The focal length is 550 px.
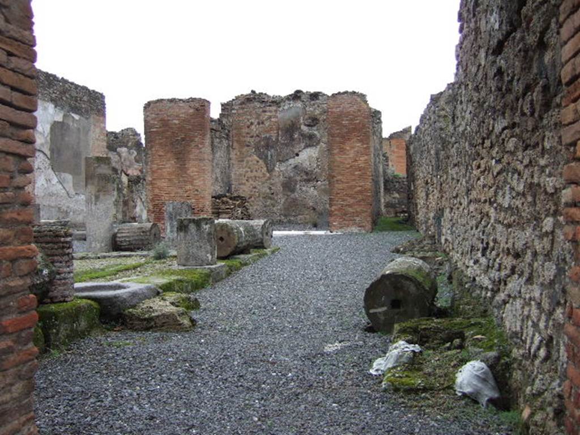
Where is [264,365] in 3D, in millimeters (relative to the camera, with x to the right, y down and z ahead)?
(-197, 1129, 4227)

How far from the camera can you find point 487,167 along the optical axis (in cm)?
458

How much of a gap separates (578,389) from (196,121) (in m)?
15.9

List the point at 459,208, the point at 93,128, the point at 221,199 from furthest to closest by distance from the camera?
the point at 93,128
the point at 221,199
the point at 459,208

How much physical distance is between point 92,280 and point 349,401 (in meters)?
4.98

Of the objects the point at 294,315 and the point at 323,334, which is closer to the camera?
the point at 323,334

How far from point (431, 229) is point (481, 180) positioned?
6637 millimetres

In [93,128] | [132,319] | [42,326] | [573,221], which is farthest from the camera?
[93,128]

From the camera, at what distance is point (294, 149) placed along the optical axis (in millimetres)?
18703

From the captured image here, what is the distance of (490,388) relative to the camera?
314cm

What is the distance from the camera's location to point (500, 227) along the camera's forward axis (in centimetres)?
400

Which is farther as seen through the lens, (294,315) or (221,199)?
(221,199)

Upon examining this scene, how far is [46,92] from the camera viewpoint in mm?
18250

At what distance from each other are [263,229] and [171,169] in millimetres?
6442

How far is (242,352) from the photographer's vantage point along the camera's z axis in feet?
15.1

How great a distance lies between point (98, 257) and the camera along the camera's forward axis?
37.0 feet

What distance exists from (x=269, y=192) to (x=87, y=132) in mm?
7358

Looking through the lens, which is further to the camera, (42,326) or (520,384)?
(42,326)

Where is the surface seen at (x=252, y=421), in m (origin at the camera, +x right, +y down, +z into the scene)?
(-0.21, 1.15, 3.13)

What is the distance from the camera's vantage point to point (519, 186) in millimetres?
3424

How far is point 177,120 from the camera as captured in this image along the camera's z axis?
17.1 m

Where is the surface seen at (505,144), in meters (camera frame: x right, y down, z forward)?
(1.49, -0.51, 3.81)

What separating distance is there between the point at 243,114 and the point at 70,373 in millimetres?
15963
